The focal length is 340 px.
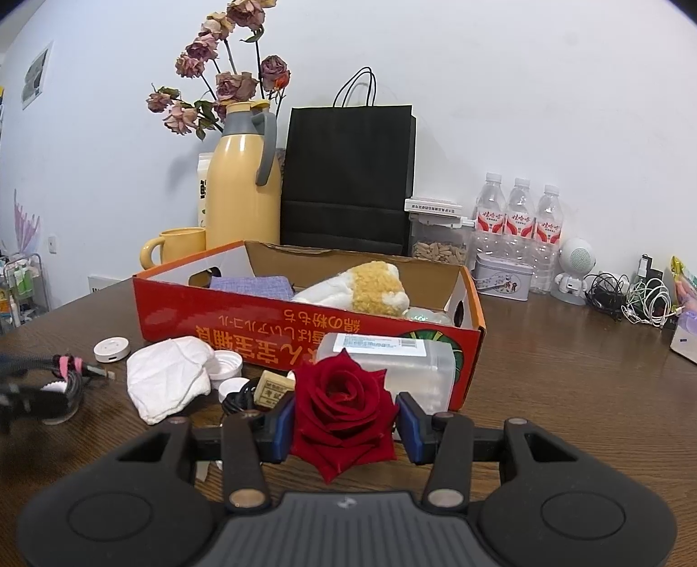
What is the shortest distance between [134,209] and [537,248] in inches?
44.99

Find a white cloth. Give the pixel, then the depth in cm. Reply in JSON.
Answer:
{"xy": [170, 378], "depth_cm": 21.9}

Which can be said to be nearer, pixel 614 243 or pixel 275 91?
pixel 275 91

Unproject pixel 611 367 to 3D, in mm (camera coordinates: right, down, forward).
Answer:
(332, 94, 318)

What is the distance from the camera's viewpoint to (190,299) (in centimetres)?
27.5

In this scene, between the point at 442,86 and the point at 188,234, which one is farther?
the point at 442,86

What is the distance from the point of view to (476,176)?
0.649 metres

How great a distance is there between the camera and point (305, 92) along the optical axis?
2.303 feet

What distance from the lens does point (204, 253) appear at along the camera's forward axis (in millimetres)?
409

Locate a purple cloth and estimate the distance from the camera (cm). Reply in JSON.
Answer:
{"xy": [252, 282], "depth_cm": 40.1}

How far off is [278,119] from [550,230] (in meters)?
0.650

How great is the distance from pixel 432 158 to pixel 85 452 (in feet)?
2.394

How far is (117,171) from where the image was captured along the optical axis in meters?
0.920

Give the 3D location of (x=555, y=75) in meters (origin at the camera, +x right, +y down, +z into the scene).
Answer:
(0.447, -0.473, 0.531)

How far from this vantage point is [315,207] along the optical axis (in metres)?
0.650

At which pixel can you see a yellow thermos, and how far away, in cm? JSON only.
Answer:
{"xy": [242, 196], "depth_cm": 53.2}

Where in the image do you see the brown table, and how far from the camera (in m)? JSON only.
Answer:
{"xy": [574, 378], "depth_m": 0.294}

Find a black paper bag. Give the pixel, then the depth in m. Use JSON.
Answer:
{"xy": [347, 173], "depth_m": 0.620}

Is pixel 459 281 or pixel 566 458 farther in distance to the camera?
pixel 459 281

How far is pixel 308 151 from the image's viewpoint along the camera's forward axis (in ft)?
2.080

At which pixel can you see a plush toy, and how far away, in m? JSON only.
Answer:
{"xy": [370, 287], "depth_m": 0.282}

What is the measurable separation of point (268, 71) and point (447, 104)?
36.9cm

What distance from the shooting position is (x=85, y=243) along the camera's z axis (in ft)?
3.457
